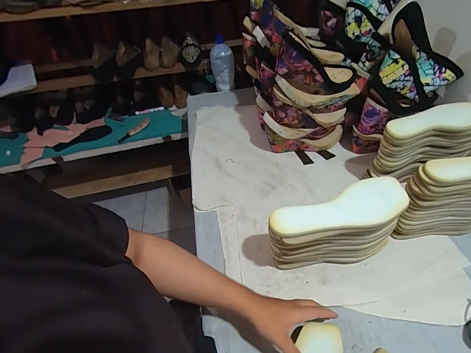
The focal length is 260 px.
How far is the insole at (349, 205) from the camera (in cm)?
43.3
